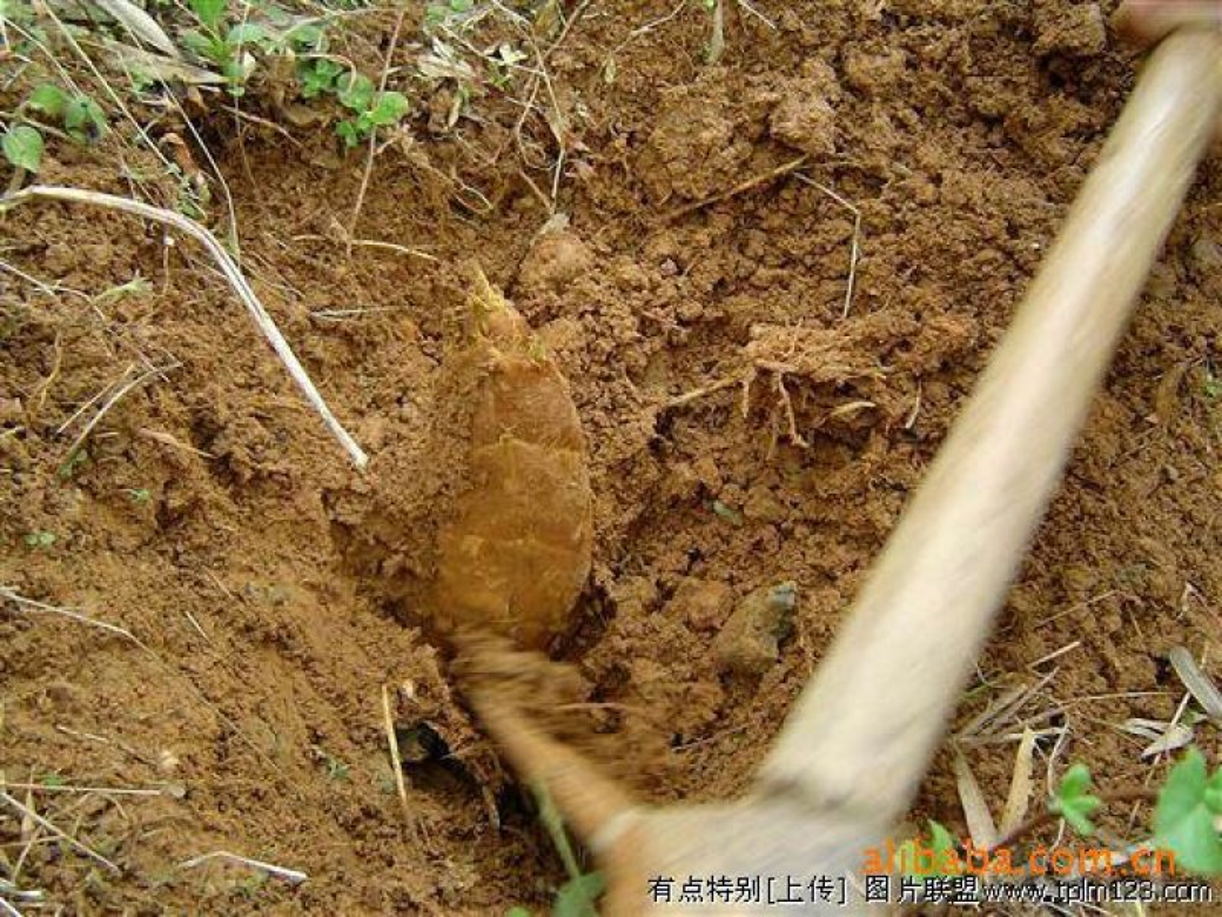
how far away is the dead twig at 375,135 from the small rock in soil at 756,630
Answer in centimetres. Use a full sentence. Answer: Measured in 3D, the distance from the small rock in soil at 756,630 to the dead twig at 375,135 is 33.2 cm.
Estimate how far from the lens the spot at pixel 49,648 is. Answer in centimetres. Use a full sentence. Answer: Seen from the camera, the spot at pixel 49,648 lies at a depth of 74.2 cm.
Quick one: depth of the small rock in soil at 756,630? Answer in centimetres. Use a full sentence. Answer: From the viewpoint of this photo, the small rock in soil at 756,630 is 85.2 cm away.
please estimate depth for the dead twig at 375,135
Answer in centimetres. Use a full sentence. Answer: The distance between the lens and the dead twig at 375,135 is 89.5 cm.
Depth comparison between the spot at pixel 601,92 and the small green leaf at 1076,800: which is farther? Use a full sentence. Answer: As for the spot at pixel 601,92 and the small green leaf at 1076,800, the farther away is the spot at pixel 601,92.
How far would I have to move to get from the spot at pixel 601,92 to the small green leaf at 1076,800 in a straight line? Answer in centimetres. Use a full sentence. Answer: The 3D distance between the spot at pixel 601,92 and the small green leaf at 1076,800 comes to 47.5 cm.
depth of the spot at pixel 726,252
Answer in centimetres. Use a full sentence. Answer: The depth at the spot at pixel 726,252 is 93.6 cm.
